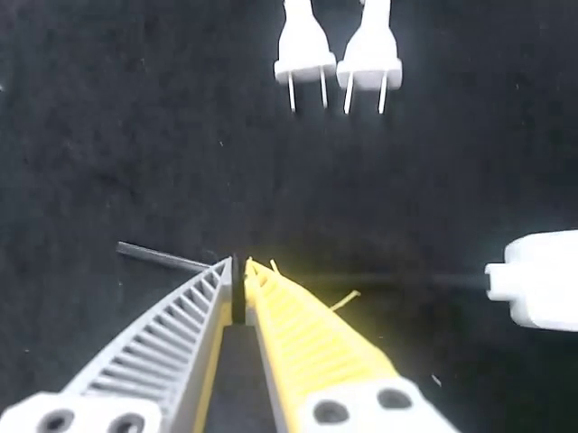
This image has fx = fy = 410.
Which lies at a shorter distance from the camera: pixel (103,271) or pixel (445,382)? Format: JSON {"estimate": "pixel (445,382)"}
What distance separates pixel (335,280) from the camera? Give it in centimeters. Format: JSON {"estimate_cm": 14.3}
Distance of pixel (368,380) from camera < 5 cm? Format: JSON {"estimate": false}
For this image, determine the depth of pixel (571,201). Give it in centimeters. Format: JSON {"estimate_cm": 13.8}
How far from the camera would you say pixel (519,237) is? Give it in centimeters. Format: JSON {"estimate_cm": 13.7}
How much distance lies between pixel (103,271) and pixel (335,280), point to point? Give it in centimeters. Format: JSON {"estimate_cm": 8.7}
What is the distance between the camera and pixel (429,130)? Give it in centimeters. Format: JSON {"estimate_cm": 15.3}
